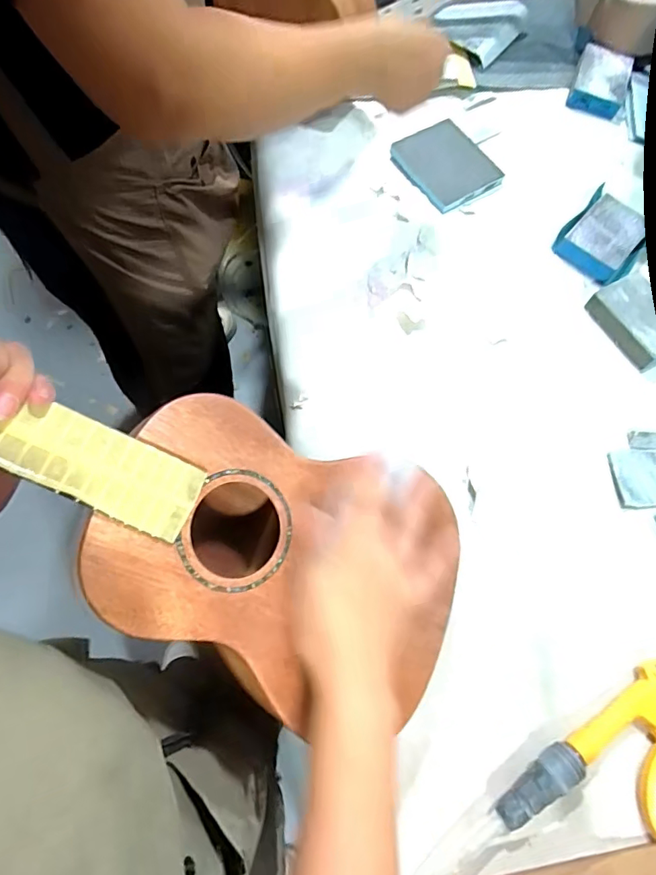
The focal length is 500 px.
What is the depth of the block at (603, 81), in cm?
70.6
